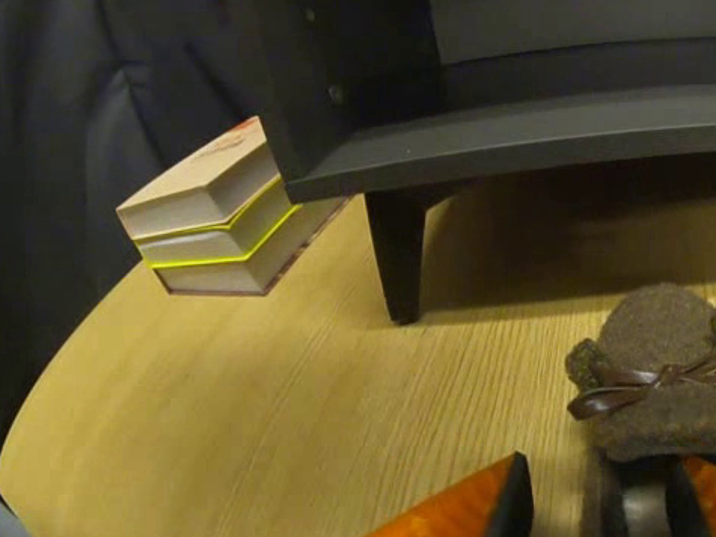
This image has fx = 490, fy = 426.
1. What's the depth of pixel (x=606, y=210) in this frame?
0.32 m
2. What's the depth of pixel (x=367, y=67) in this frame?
0.30 m
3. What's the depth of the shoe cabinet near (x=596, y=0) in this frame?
0.34 m
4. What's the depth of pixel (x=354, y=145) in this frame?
0.26 m
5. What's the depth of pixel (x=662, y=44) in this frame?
0.31 m
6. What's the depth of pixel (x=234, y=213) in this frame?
0.39 m
